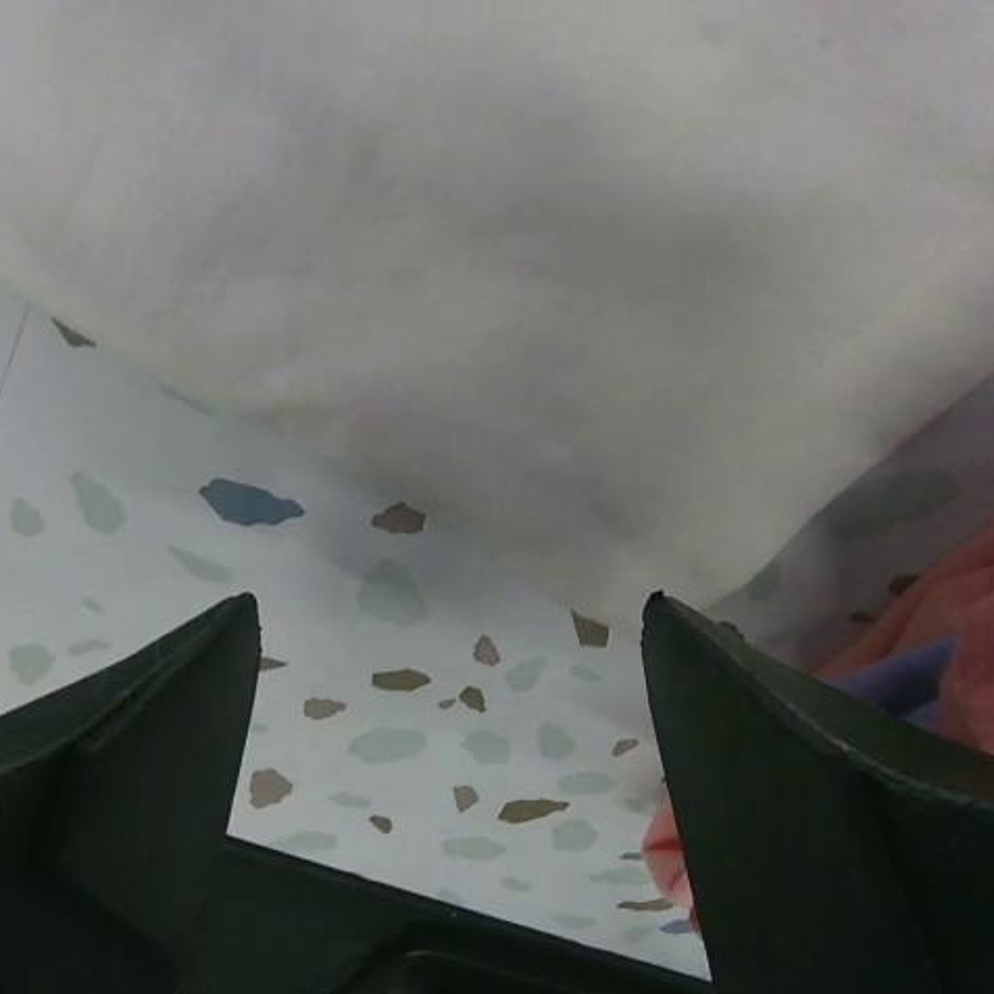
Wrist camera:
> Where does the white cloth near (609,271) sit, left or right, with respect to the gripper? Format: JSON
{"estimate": "right"}
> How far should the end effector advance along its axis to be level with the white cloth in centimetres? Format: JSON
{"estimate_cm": 3.0}
